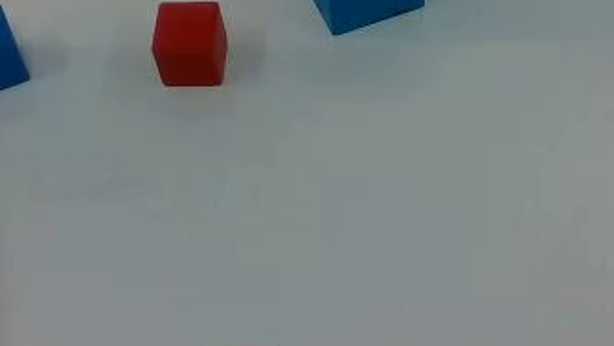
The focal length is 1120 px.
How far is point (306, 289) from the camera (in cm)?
45.3
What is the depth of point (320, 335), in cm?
43.9
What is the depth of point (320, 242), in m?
0.468
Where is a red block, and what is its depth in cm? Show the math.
Position in the image: (190, 46)
Edges: (190, 2), (190, 85)
Size in pixels = 85 - 2 = 83 px
Physical size ≈ 3.9 cm
Depth = focal length × physical size / size in pixels = 1120 × 3.9 / 83 = 52.6 cm
